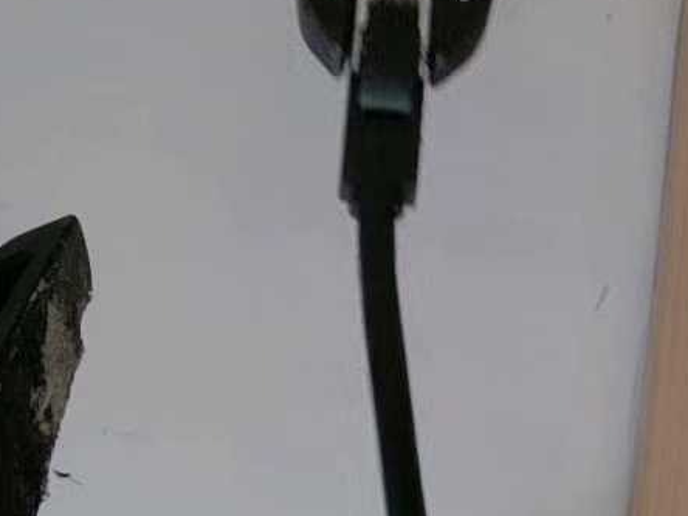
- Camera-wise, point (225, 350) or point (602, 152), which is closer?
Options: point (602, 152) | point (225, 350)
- point (225, 350)
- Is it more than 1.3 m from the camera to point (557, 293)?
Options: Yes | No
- No
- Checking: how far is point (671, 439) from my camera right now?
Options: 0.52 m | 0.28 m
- 0.52 m
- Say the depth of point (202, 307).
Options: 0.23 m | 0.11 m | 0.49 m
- 0.49 m
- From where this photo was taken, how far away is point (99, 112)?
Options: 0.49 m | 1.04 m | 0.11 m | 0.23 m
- 0.49 m
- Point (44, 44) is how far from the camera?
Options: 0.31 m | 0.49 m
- 0.49 m
